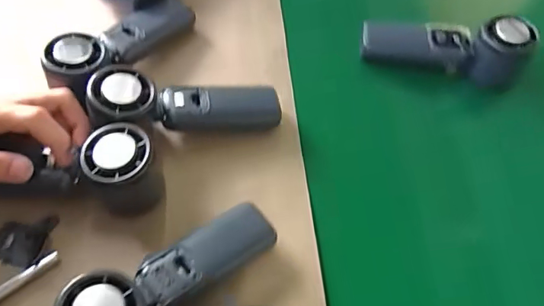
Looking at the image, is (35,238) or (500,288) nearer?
(35,238)

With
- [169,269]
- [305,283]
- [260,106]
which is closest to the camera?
[169,269]

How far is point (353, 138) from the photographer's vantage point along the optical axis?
54.3 cm

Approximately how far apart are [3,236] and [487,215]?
1.540 ft

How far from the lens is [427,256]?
0.534 m

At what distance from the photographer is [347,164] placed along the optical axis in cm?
54.7

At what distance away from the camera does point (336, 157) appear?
21.59 inches

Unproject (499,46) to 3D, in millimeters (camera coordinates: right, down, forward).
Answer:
(217, -101, 469)

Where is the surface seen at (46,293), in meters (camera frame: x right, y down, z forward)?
(-0.169, 0.105, 0.336)

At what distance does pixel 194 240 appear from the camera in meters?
0.333

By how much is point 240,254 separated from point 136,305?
0.088 meters

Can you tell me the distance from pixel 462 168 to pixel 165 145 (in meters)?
0.322

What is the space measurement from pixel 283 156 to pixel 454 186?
222mm

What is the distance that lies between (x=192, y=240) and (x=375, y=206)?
0.277 metres

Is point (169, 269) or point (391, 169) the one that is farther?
point (391, 169)

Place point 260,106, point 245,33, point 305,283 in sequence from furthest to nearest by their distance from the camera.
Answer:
point 245,33, point 260,106, point 305,283

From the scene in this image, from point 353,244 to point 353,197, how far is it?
0.056 m

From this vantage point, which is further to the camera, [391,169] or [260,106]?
[391,169]

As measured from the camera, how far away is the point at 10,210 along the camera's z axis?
362mm

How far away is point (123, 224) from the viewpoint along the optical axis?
0.366 metres

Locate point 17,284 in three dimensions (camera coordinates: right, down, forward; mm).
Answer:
(-186, 96, 328)

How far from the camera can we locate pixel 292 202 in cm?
39.2

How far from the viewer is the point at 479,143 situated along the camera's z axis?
520 millimetres
